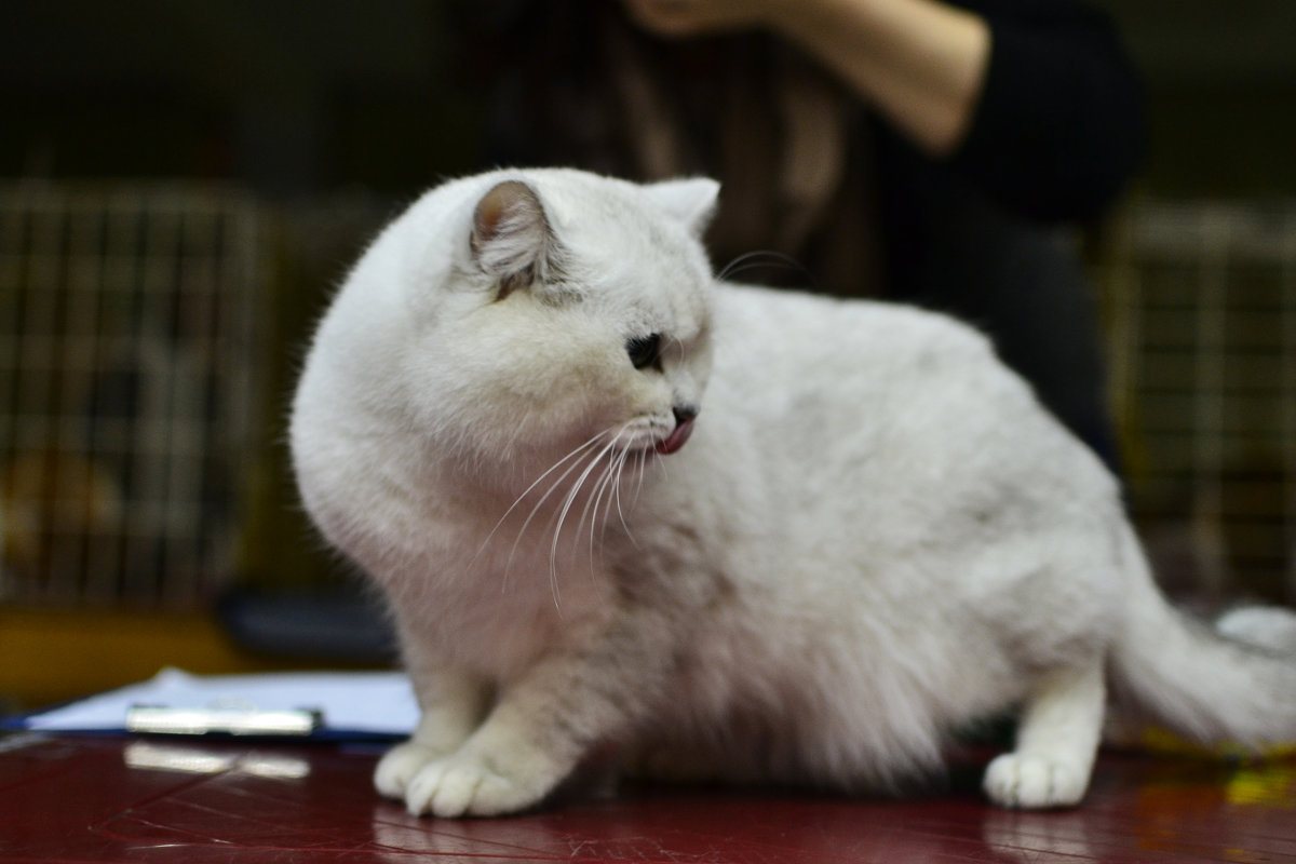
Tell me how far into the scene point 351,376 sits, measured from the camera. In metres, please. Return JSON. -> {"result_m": 0.744}
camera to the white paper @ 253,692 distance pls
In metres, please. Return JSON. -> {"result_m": 0.976}
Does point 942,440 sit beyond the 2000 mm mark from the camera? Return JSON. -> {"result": false}
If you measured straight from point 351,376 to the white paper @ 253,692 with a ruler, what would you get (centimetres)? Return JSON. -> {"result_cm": 30.5}
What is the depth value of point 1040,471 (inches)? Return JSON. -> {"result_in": 33.3}
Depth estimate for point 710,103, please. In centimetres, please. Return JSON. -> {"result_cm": 113.6}
